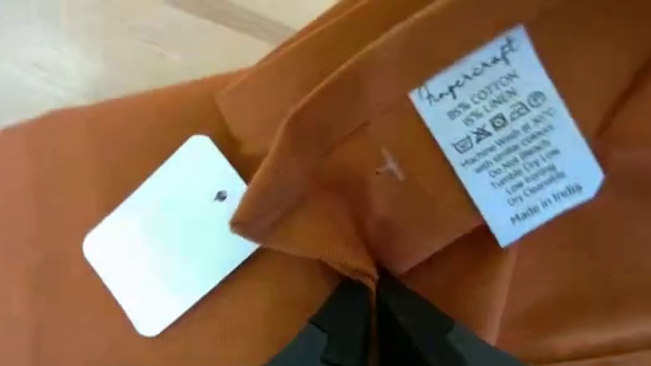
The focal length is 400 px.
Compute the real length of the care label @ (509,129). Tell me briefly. I'd put the care label @ (509,129) at 0.045 m.
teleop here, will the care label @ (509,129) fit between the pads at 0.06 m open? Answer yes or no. Yes.
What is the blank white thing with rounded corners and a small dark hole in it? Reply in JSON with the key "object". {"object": "tag"}
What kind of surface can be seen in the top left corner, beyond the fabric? It is a pale surface that looks like light wood.
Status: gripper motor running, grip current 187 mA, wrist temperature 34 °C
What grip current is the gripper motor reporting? The grip current is 187 mA.
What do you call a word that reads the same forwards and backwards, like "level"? It is called a palindrome.
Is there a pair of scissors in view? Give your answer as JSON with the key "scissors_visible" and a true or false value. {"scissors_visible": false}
